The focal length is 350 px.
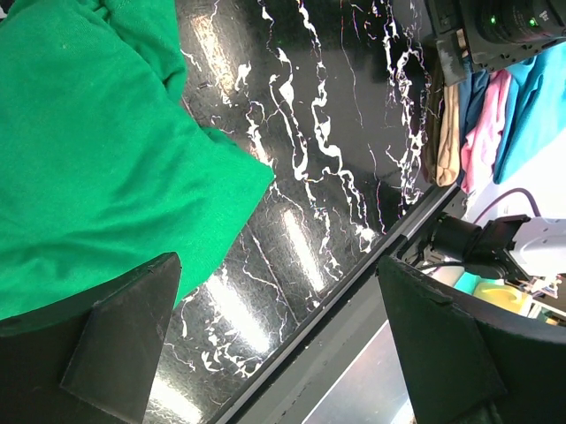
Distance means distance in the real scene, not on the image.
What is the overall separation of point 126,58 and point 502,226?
499 mm

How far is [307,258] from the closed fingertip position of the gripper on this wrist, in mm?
244

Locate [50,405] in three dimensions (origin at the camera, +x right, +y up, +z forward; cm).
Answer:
(-4.8, -3.9, 7.0)

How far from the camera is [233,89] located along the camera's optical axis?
26.7cm

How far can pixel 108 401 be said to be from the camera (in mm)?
91

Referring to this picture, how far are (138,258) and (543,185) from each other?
0.828 m

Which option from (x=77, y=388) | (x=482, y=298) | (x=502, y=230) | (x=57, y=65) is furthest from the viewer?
(x=482, y=298)

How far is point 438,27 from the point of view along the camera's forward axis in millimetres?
342

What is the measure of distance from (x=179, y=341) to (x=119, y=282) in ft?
0.744

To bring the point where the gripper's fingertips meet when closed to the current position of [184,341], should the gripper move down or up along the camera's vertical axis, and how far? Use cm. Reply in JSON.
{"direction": "down", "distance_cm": 9.6}

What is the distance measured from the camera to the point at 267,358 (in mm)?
400

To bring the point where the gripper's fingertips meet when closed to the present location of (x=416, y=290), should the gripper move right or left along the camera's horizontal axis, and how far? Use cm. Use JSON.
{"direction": "right", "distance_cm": 4.4}

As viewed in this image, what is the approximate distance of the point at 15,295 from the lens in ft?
0.631

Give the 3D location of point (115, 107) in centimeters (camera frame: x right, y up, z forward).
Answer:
(-9.0, 5.8, 18.2)

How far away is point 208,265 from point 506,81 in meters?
0.414

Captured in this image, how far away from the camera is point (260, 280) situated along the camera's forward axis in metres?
0.352

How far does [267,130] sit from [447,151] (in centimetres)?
32.0

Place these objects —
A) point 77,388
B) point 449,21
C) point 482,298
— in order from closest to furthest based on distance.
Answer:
point 77,388, point 449,21, point 482,298

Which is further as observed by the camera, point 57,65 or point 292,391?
point 292,391

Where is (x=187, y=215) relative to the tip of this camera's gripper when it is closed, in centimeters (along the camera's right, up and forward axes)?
(-6.2, 1.9, 7.6)

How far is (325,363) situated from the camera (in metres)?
0.481

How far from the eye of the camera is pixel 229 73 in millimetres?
262

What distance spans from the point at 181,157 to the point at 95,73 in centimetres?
6.1

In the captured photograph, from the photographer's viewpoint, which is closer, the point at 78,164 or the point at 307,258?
the point at 78,164

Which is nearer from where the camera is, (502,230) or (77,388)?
(77,388)

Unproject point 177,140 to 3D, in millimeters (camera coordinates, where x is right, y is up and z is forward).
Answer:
(-63, 44, 203)

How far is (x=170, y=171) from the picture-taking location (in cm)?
20.7
